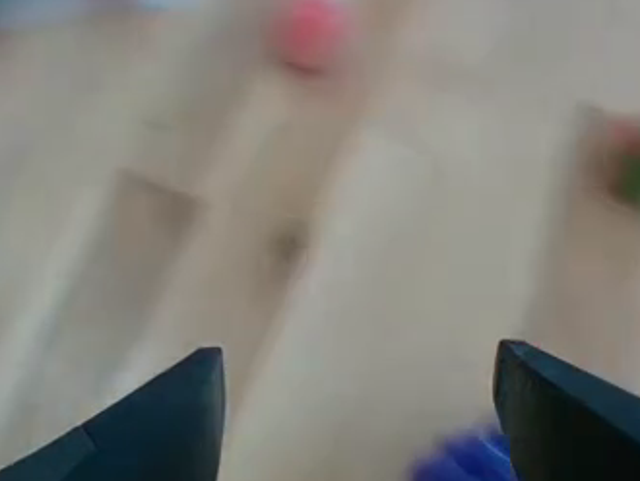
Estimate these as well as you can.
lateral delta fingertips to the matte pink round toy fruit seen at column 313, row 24 0.2 in to the left, roughly.
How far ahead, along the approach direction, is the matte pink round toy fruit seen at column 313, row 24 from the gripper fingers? Approx. 7.2 in.
